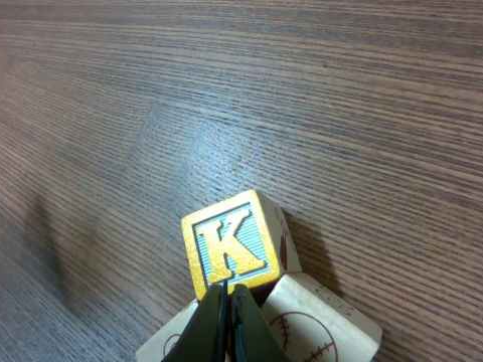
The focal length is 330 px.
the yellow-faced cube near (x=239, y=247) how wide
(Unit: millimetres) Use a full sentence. The yellow-faced cube near (x=239, y=247) is roughly 36mm across.
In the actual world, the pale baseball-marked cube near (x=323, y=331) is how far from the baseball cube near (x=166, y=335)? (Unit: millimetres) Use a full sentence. Going straight from the pale baseball-marked cube near (x=323, y=331) to the baseball cube near (x=166, y=335) covers 51mm.
